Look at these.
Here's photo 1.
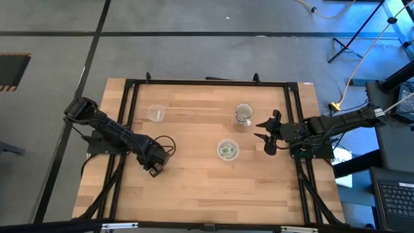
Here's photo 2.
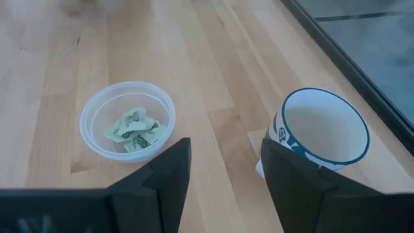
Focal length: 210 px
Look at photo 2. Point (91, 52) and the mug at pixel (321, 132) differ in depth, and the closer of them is the mug at pixel (321, 132).
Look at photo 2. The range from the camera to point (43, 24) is 39.5 centimetres.
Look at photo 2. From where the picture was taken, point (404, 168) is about 30.5 centimetres away.
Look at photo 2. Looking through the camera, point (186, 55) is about 39.0 centimetres away.
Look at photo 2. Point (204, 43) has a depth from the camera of 41.6 centimetres.
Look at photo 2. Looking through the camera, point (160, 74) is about 35.5 centimetres away.
